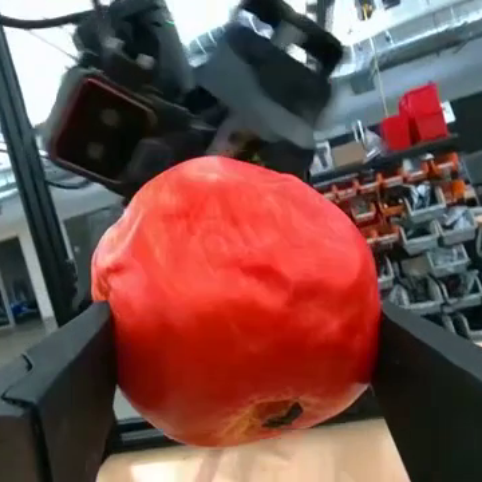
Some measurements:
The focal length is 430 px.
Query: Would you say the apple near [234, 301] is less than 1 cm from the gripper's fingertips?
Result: No
